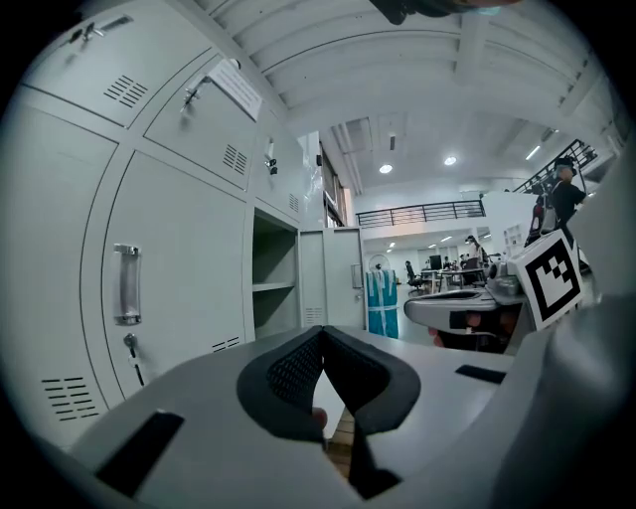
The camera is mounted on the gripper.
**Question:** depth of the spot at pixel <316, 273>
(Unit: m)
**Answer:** About 0.572 meters from the camera.

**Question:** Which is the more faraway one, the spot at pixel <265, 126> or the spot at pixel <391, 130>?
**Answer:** That's the spot at pixel <391, 130>.

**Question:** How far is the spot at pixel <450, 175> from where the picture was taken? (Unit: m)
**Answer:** 4.017 meters.

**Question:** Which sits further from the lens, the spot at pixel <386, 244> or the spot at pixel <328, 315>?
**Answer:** My answer is the spot at pixel <386, 244>.

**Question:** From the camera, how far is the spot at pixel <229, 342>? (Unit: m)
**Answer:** I'd say 0.254 meters.

